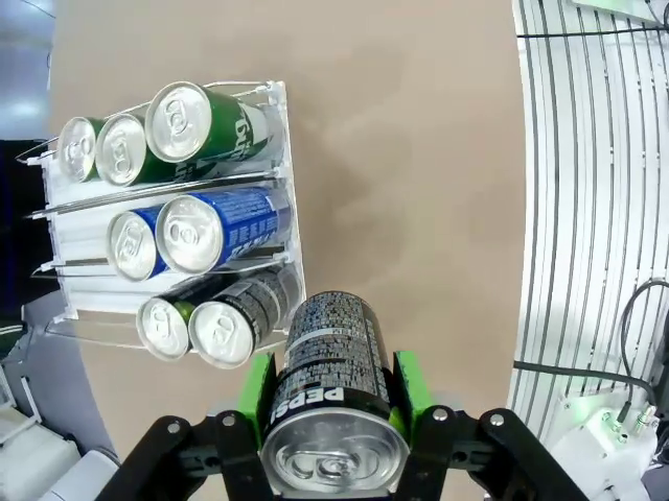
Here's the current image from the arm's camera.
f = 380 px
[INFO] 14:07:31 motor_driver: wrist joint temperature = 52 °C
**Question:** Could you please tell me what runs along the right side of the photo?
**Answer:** It is a white, slatted surface with dark lines running along it.

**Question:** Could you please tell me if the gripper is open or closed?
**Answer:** The gripper is closed around a dark can.

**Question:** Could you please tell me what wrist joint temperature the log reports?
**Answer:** The log reports a wrist joint temperature of 52 °C.

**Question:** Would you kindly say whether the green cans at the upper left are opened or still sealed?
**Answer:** The green cans look still sealed, with their tabs in place.

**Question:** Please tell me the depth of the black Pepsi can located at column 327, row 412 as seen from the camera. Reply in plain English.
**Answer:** About 10.2 centimeters.

